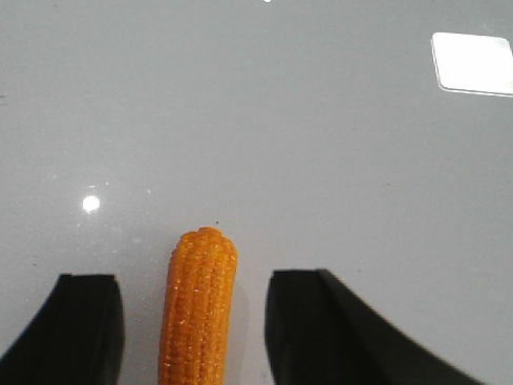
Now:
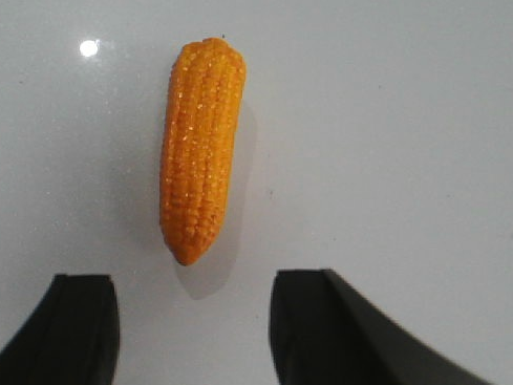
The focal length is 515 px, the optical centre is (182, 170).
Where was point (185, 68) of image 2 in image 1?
[183, 256]
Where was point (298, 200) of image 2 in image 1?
hidden
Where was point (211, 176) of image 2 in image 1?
[207, 361]
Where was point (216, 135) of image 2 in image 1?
[211, 320]
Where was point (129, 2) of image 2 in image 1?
[135, 192]
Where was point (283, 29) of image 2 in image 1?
[270, 217]
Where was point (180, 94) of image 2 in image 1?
[179, 280]
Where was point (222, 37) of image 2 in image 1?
[216, 224]
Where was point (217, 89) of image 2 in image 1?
[212, 276]
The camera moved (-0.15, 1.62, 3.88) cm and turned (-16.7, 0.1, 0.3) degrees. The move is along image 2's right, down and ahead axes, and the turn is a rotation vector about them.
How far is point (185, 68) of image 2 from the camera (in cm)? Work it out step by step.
Same point in image 1: (183, 256)
Lens distortion: small
Without the rotation = (183, 256) rotated by (16.7, -0.1, -0.3) degrees = (182, 105)
Shift in y = 105 - 68 = 37 px
Pixels from centre = 105 - 170 = -65 px
Depth = (focal length * move down - pixels from centre * move ahead) / shift = (515 * 1.62 - (-65) * 3.88) / 37 = (834.3 - (-252.2)) / 37 = 1086.5 / 37 = 29.4 cm
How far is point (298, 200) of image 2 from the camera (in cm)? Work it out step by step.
Same point in image 1: hidden, so can't triangulate
Depth by eye ≈ 32.0 cm
